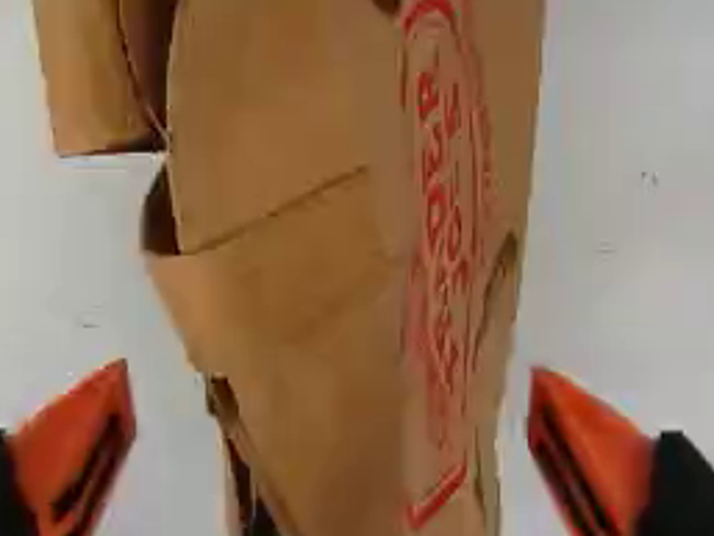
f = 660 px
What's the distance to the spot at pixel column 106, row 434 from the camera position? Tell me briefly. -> The spot at pixel column 106, row 434 is at a depth of 16.2 centimetres.
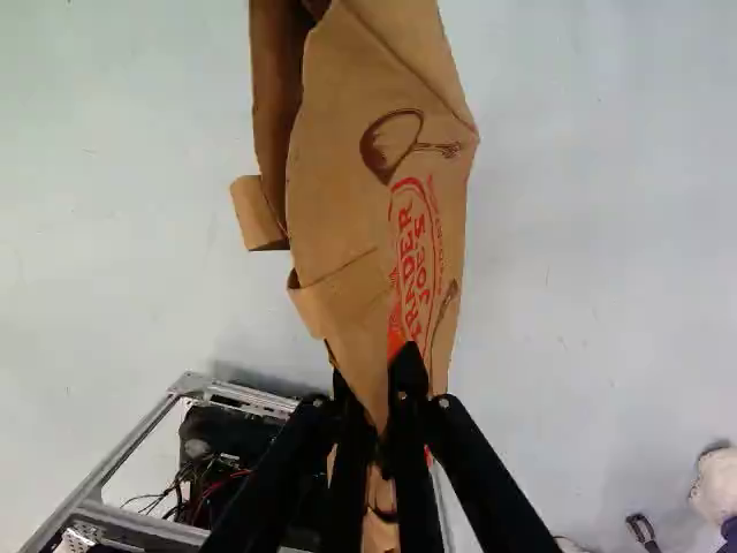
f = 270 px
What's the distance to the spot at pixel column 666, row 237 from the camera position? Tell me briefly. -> The spot at pixel column 666, row 237 is at a depth of 51.6 centimetres.
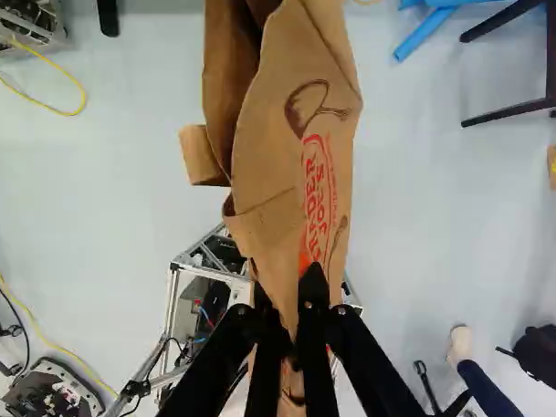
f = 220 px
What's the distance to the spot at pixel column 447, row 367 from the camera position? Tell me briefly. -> The spot at pixel column 447, row 367 is at a depth of 121.7 centimetres.
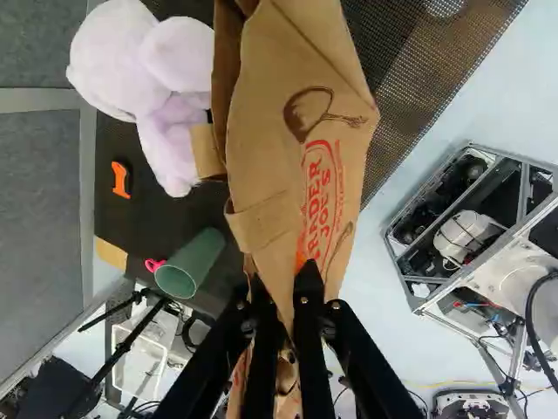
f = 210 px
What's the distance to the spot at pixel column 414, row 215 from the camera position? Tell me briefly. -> The spot at pixel column 414, row 215 is at a depth of 101.6 centimetres.
